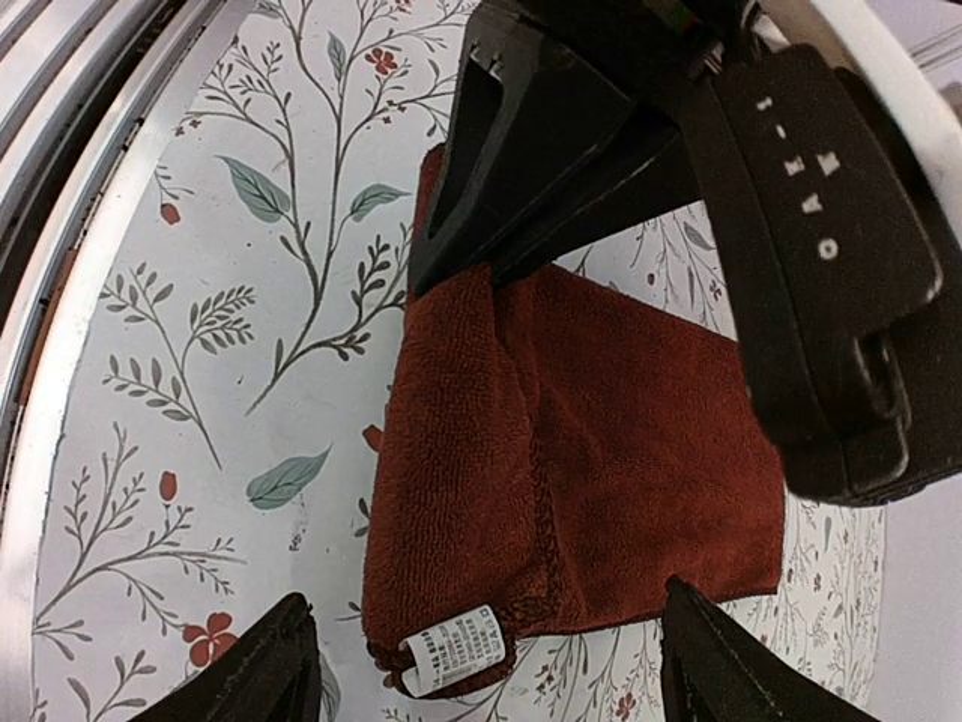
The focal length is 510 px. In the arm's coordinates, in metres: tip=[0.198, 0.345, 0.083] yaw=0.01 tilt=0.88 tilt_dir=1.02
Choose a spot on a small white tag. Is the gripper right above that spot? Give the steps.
Small white tag: at (459, 647)
Where the gripper would land: (442, 602)
Error right in the picture ≈ 0.004 m
Error up in the picture ≈ -0.012 m
Picture right, in the arm's axes = (cos(yaw), sin(yaw)) = (cos(0.01), sin(0.01)) = (1.000, 0.010)
Picture up, in the arm's axes = (-sin(yaw), cos(yaw)) = (-0.010, 1.000)
Move = error right × picture right + error up × picture up = 0.004 × (1.000, 0.010) + (-0.012) × (-0.010, 1.000) = (0.004, -0.012) m
Target = tip + move = (0.198, 0.345) + (0.004, -0.012) = (0.202, 0.333) m
Distance to move = √(0.004² + (-0.012)²) = 0.013 m
Lined up (within 0.02 m)? 0.013 < 0.02, so yes
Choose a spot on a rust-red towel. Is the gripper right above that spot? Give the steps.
Rust-red towel: at (576, 452)
Where the gripper would land: (442, 602)
Error right in the picture ≈ 0.080 m
Error up in the picture ≈ 0.041 m
Picture right, in the arm's axes = (cos(yaw), sin(yaw)) = (cos(0.01), sin(0.01)) = (1.000, 0.010)
Picture up, in the arm's axes = (-sin(yaw), cos(yaw)) = (-0.010, 1.000)
Move = error right × picture right + error up × picture up = 0.080 × (1.000, 0.010) + 0.041 × (-0.010, 1.000) = (0.080, 0.042) m
Target = tip + move = (0.198, 0.345) + (0.080, 0.042) = (0.278, 0.387) m
Distance to move = √(0.080² + 0.042²) = 0.090 m
Lined up (within 0.02 m)? 0.090 ≥ 0.02, so no
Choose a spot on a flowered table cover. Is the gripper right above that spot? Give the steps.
Flowered table cover: at (218, 458)
Where the gripper would land: (442, 602)
Error right in the picture ≈ -0.049 m
Error up in the picture ≈ 0.035 m
Picture right, in the arm's axes = (cos(yaw), sin(yaw)) = (cos(0.01), sin(0.01)) = (1.000, 0.010)
Picture up, in the arm's axes = (-sin(yaw), cos(yaw)) = (-0.010, 1.000)
Move = error right × picture right + error up × picture up = -0.049 × (1.000, 0.010) + 0.035 × (-0.010, 1.000) = (-0.049, 0.035) m
Target = tip + move = (0.198, 0.345) + (-0.049, 0.035) = (0.149, 0.380) m
Distance to move = √((-0.049)² + 0.035²) = 0.060 m
Lined up (within 0.02 m)? 0.060 ≥ 0.02, so no
